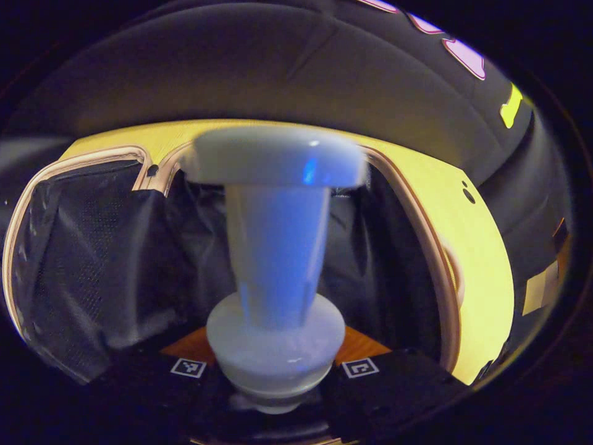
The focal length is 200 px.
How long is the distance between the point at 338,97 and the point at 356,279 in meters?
0.308

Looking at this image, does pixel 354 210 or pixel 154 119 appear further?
pixel 154 119

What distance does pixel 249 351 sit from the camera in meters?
0.065

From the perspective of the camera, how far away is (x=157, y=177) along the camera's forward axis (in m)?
0.139

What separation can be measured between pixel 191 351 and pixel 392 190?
21.6cm

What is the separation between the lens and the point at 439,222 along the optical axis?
30.8 centimetres

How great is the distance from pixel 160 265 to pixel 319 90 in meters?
0.331

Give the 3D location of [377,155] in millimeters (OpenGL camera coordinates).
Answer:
(90, 83, -196)

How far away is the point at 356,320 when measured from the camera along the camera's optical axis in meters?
0.162

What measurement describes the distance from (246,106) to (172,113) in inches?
5.55

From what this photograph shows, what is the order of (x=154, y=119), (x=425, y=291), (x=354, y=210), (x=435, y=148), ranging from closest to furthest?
(x=425, y=291), (x=354, y=210), (x=154, y=119), (x=435, y=148)

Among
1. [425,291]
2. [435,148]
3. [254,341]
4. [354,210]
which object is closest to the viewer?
[254,341]

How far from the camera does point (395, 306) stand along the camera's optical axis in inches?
6.14

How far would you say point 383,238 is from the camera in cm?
18.7

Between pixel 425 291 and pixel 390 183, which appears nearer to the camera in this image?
pixel 425 291

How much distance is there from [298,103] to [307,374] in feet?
1.230

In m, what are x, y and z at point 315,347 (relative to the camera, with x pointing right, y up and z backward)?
(0.010, -0.061, -0.070)

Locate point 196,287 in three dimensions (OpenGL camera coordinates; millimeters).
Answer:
(-85, -63, -148)

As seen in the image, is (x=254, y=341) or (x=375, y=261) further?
(x=375, y=261)

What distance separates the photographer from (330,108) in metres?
0.297

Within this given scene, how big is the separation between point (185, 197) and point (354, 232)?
18.2cm

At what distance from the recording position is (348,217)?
22.0cm

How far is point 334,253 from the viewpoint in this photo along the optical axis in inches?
7.82
